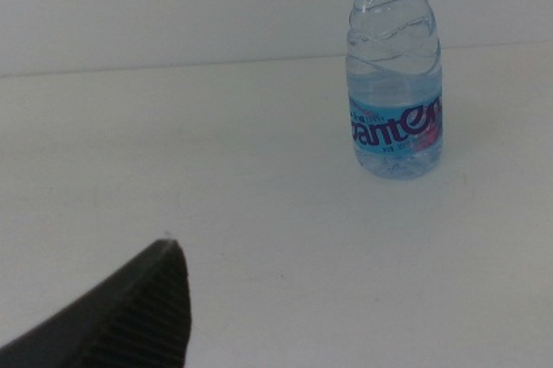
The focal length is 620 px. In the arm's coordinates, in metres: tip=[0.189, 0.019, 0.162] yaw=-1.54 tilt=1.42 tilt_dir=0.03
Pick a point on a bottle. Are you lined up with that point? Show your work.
Bottle: at (393, 47)
Spot straight below the gripper: below the image
Gap right in the image ≈ 0.021 m
Gap up in the image ≈ 0.275 m
Image right, in the arm's axes = (cos(yaw), sin(yaw)) = (cos(-1.54), sin(-1.54)) = (0.031, -1.000)
Image up, in the arm's axes = (-sin(yaw), cos(yaw)) = (1.000, 0.031)
Move = gap right · image right + gap up · image up = 0.021 · (0.031, -1.000) + 0.275 · (1.000, 0.031) = (0.276, -0.012) m
Target = tip + move = (0.189, 0.019) + (0.276, -0.012) = (0.465, 0.007) m
Length of the move = √(0.276² + (-0.012)²) = 0.276 m
Lined up (within 0.02 m)? 0.276 ≥ 0.02, so no
